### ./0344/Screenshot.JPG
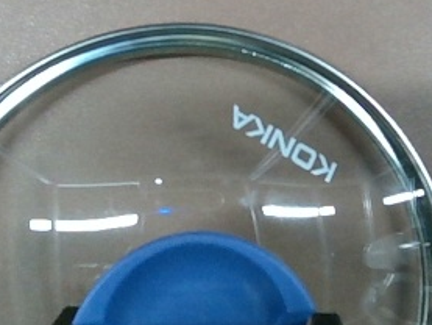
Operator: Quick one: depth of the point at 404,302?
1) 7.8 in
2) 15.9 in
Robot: 1) 7.8 in
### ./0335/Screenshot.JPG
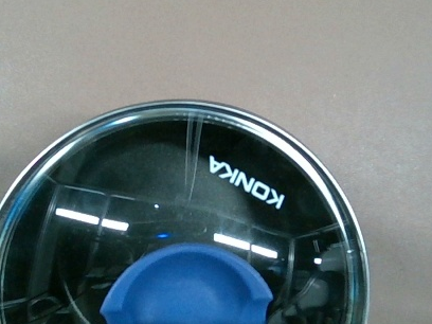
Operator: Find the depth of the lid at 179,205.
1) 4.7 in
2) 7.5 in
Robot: 2) 7.5 in
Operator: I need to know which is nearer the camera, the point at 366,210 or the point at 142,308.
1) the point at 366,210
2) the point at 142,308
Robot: 2) the point at 142,308
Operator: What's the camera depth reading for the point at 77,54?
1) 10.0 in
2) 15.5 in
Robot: 1) 10.0 in
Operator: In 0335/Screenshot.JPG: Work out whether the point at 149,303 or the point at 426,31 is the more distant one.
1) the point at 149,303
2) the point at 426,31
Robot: 2) the point at 426,31
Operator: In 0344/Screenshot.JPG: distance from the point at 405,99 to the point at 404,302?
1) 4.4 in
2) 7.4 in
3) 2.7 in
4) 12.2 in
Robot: 3) 2.7 in
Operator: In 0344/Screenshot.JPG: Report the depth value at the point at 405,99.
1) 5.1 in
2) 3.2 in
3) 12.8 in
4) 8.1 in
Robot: 4) 8.1 in
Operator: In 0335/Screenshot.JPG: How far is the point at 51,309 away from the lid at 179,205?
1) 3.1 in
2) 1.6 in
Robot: 1) 3.1 in
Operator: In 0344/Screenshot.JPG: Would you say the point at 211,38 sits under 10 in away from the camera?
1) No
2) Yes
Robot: 2) Yes
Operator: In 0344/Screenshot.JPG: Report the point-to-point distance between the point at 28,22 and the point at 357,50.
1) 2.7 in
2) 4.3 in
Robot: 2) 4.3 in
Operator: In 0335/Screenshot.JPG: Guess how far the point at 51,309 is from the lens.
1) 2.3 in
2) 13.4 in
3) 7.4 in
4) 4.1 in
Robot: 3) 7.4 in
